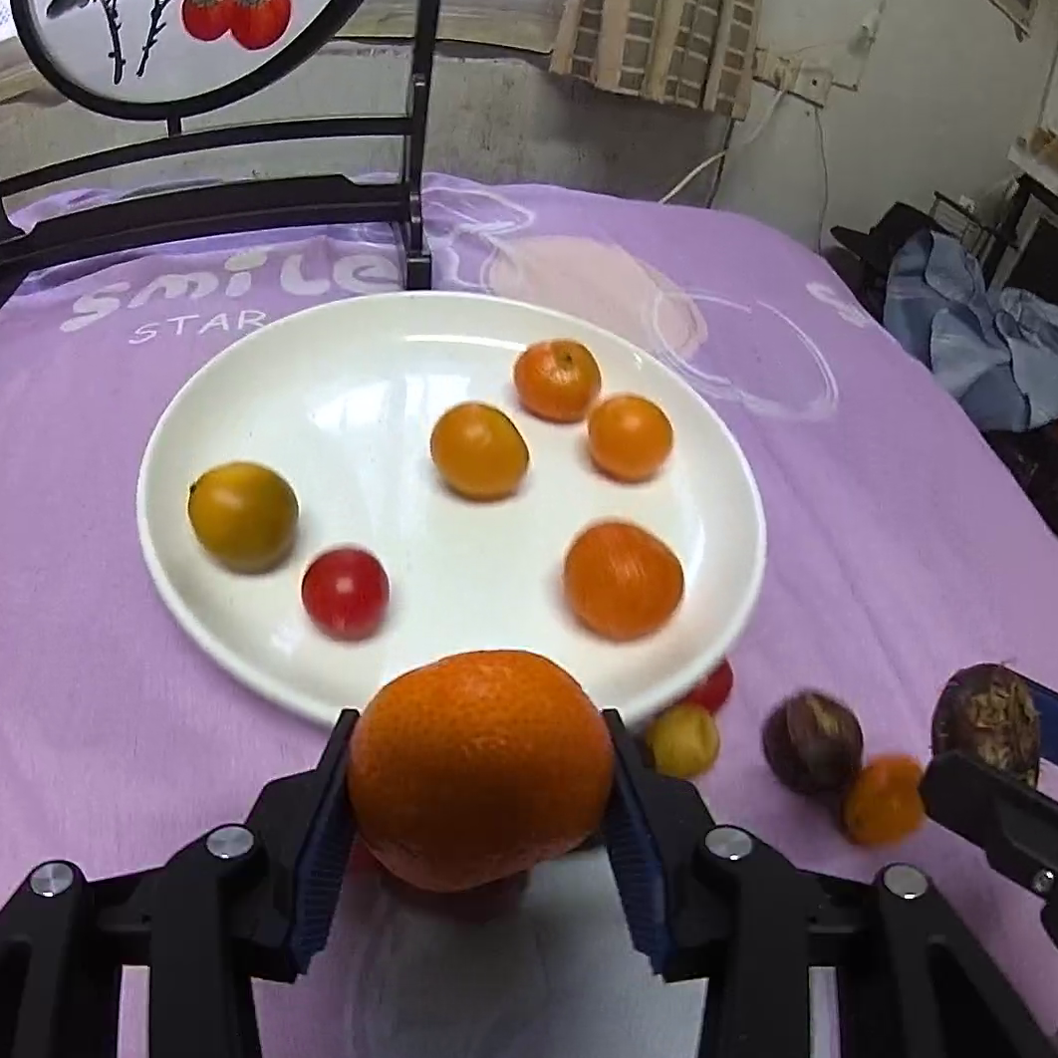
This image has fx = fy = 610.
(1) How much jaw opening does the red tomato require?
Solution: 0.029 meters.
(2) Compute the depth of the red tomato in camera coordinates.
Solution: 0.193 meters.
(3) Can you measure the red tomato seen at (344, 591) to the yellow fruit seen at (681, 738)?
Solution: 0.119 meters.
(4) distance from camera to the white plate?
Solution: 0.305 meters.
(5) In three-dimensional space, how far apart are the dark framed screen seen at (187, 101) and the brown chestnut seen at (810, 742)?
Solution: 0.495 meters.
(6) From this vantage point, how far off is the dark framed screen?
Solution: 0.280 meters.
